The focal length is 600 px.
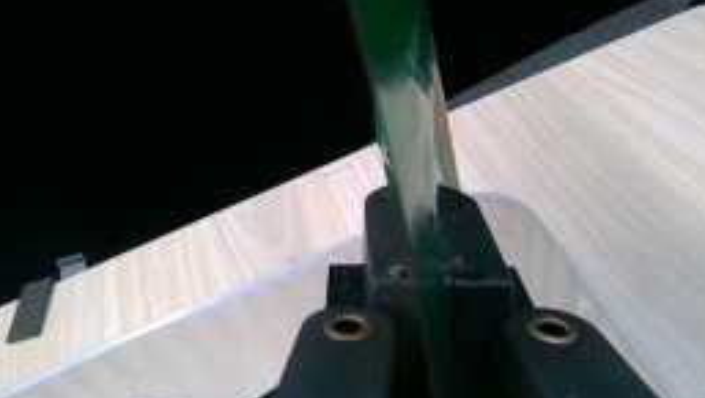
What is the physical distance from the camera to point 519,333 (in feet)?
0.23

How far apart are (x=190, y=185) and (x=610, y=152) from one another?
0.69 m

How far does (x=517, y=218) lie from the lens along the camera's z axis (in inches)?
8.96

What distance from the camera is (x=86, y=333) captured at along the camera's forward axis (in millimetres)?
359

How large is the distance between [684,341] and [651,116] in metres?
0.15

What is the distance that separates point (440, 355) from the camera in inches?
3.09

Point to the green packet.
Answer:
(393,64)

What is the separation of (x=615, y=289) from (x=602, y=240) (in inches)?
1.20

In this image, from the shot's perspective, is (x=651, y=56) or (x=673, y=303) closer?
(x=673, y=303)

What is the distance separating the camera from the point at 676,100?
0.36 metres

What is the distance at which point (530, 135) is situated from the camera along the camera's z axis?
1.225 feet

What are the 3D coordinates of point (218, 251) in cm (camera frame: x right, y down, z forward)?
(-8.4, 3.3, 37.6)

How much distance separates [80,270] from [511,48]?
824mm

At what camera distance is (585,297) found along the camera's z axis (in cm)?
19.8

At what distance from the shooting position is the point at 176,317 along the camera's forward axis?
0.23 meters

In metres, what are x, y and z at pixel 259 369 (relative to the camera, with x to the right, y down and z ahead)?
(-0.040, 0.073, 0.257)

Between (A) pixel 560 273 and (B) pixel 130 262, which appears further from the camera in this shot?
(B) pixel 130 262

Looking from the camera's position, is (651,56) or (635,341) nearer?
(635,341)
